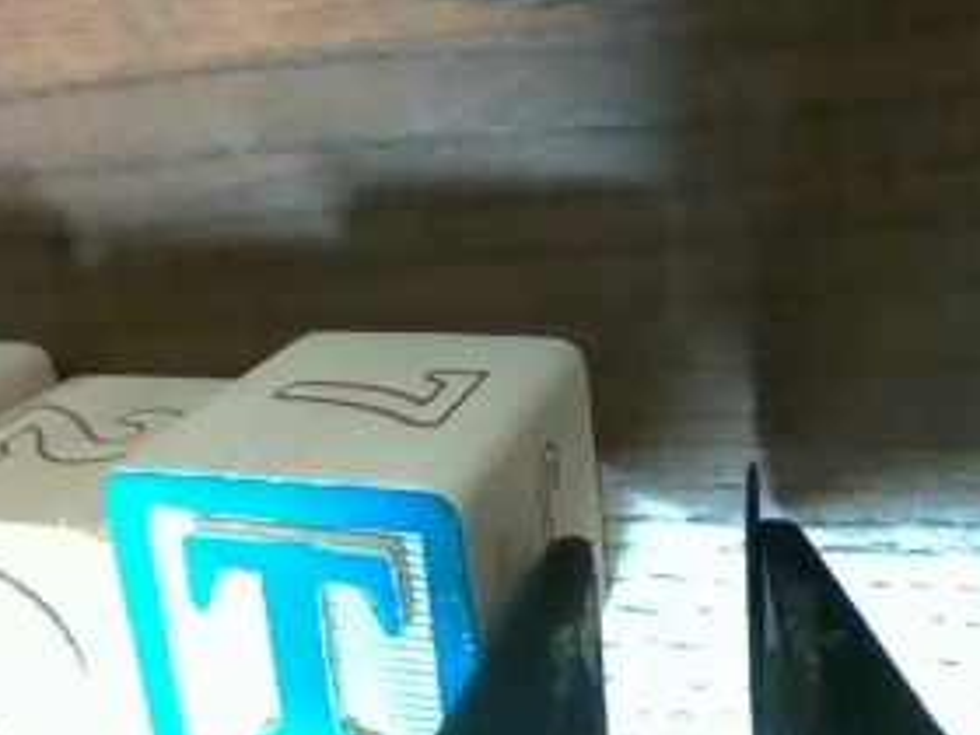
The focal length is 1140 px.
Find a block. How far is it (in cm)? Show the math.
Location: (344, 509)
Opposite edges: (129, 600), (536, 558)
Apparent size = sqrt((536 - 129)^2 + (600 - 558)^2) = 409 px
True size: about 3.1 cm
Depth = focal length * true size / apparent size = 1140 * 3.1 / 409 = 8.6 cm
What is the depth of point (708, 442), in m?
0.106
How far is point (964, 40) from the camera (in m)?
0.092
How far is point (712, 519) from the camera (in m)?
0.108
